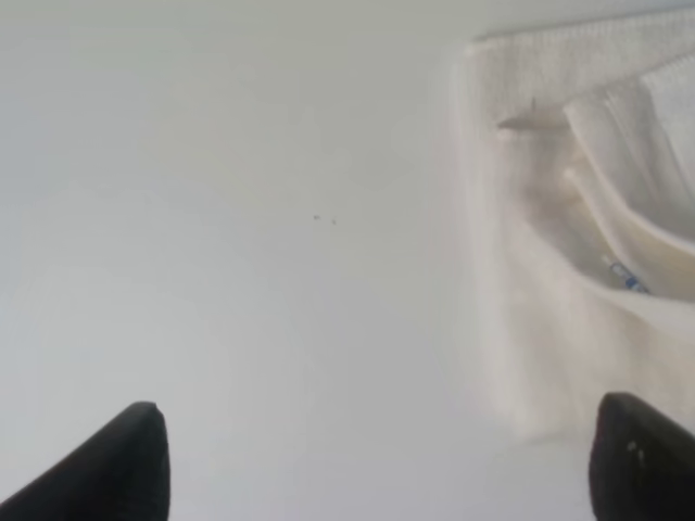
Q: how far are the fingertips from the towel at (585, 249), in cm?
The towel at (585, 249) is 19.5 cm away.
